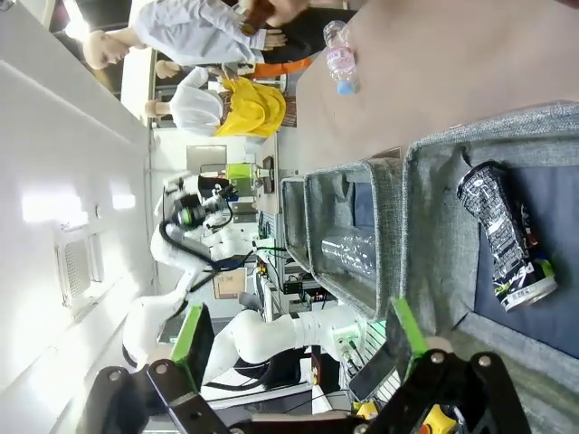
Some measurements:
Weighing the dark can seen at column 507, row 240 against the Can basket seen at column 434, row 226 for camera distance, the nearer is the dark can.
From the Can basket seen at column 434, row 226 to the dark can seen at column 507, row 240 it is 117 millimetres.
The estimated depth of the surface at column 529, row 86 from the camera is 229 millimetres.
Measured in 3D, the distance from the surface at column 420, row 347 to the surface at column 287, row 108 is 2549 millimetres.
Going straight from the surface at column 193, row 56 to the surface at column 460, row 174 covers 1171 millimetres.
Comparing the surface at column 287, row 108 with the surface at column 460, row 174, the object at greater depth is the surface at column 287, row 108.
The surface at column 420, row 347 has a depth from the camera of 107 millimetres.
